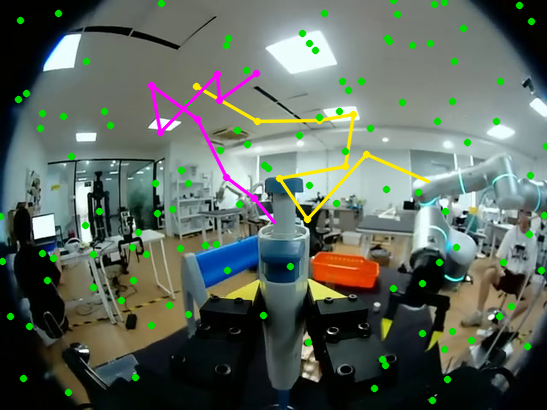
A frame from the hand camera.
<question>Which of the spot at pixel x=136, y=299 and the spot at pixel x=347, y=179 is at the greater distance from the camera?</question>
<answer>The spot at pixel x=347, y=179 is further away.</answer>
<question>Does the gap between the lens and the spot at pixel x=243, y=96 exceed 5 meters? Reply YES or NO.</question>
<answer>NO</answer>
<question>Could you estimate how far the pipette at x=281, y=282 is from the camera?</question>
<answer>It's about 0.07 meters away.</answer>
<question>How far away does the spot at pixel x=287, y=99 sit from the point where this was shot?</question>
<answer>It's 2.47 meters away.</answer>
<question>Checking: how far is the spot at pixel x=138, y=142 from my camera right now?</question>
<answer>Estimated at 3.48 meters.</answer>
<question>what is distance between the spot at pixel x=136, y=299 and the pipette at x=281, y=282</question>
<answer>2.33 meters</answer>
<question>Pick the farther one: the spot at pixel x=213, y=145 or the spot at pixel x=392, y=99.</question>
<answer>The spot at pixel x=213, y=145 sits farther back.</answer>
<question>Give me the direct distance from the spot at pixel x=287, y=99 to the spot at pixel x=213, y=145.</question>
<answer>Looks like 3.35 meters.</answer>
